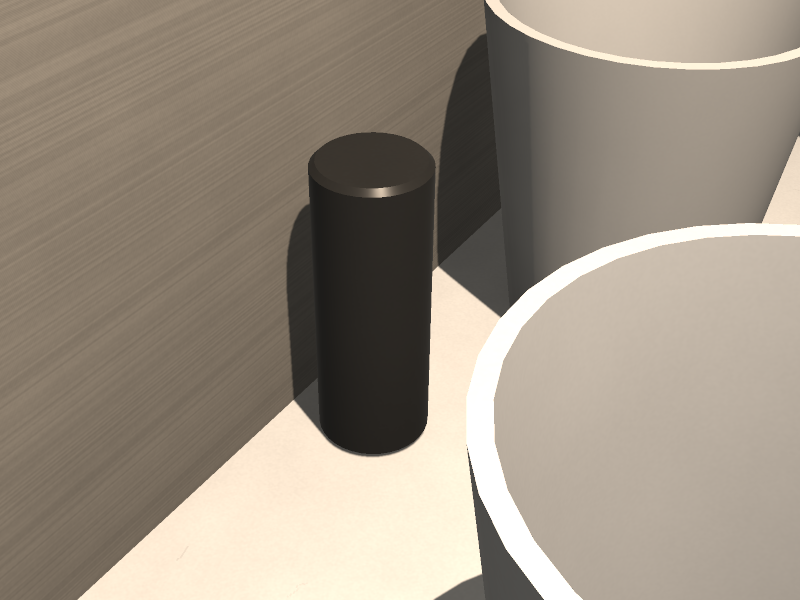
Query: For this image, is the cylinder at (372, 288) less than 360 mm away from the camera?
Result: yes
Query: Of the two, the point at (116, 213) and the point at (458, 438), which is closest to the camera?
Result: I'd say the point at (116, 213).
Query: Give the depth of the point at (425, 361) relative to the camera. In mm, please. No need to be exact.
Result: The depth is 243 mm.
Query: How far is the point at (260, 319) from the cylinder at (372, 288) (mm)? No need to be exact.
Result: Roughly 32 mm in a straight line.
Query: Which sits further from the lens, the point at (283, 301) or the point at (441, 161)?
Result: It would be the point at (441, 161).
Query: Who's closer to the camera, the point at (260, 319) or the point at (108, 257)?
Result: Going with the point at (108, 257).
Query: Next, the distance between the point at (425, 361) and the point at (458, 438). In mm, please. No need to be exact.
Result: Estimated: 24 mm.
